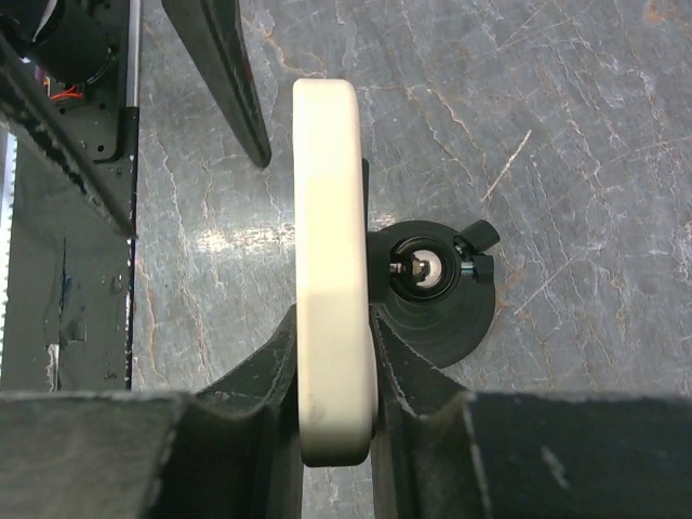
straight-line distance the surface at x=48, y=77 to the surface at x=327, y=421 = 45.0 centimetres.
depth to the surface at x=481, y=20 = 34.9 centimetres.
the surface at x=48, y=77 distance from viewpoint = 37.7 centimetres.
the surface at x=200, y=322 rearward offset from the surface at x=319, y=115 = 26.9 centimetres.
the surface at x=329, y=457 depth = 6.9 centimetres.
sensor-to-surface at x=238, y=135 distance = 13.9 centimetres.
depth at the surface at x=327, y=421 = 6.7 centimetres.
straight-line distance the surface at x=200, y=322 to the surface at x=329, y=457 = 29.7 centimetres.
